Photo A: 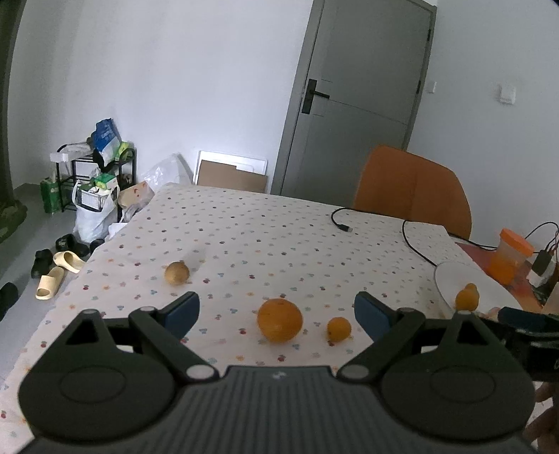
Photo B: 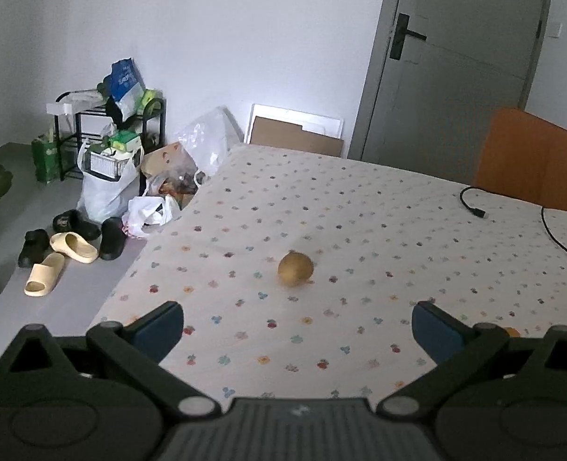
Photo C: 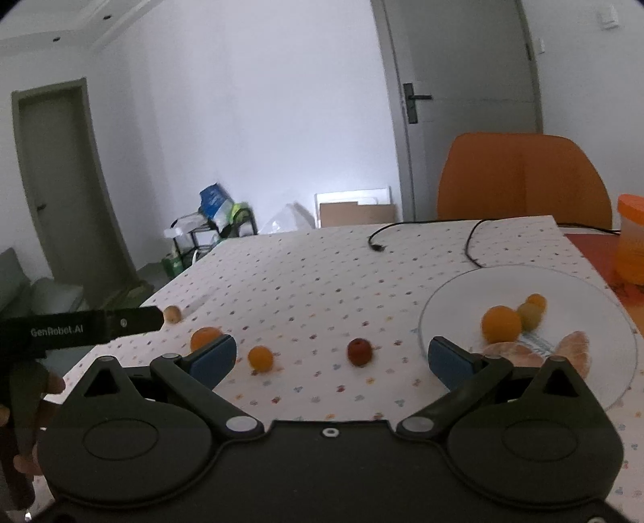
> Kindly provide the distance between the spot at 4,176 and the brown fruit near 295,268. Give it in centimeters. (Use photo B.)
227.7 cm.
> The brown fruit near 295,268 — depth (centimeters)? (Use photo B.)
26.3 cm.
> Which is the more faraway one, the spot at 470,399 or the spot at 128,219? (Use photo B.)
The spot at 128,219.
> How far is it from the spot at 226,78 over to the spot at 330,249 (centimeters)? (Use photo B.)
153.4 cm.
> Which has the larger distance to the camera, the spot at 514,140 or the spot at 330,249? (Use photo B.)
The spot at 514,140.
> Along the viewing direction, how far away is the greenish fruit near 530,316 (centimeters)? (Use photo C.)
23.4 cm.
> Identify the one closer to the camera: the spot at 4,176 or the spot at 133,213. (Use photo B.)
The spot at 133,213.
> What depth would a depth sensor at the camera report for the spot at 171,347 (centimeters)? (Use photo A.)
6.8 cm.
